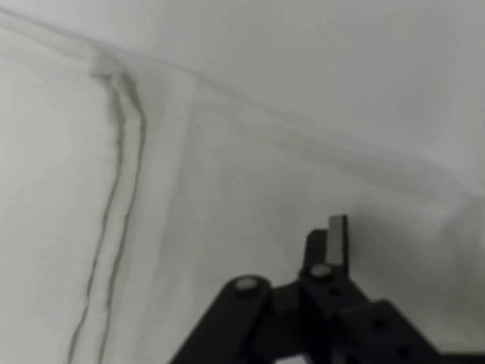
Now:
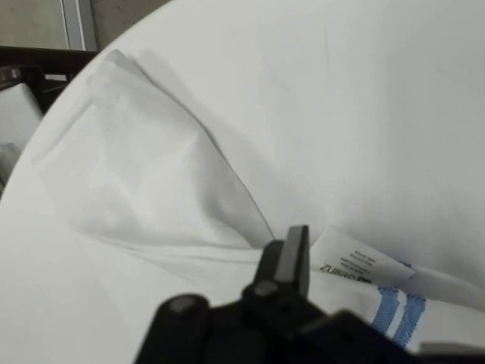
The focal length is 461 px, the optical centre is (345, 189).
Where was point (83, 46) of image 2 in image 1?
out of view
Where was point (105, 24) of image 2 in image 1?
out of view
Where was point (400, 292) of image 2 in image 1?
moved
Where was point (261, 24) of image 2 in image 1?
out of view
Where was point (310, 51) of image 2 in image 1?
out of view
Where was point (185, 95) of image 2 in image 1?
out of view
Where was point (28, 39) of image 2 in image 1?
out of view
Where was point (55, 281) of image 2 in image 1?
out of view
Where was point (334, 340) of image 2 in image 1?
on the gripper
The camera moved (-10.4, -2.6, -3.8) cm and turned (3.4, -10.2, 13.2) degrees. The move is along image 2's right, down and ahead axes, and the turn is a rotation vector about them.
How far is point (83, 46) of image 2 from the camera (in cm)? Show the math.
Same point in image 1: out of view, so can't triangulate
Depth ≈ 138.7 cm
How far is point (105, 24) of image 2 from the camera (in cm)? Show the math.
Same point in image 1: out of view, so can't triangulate
Depth ≈ 136.9 cm
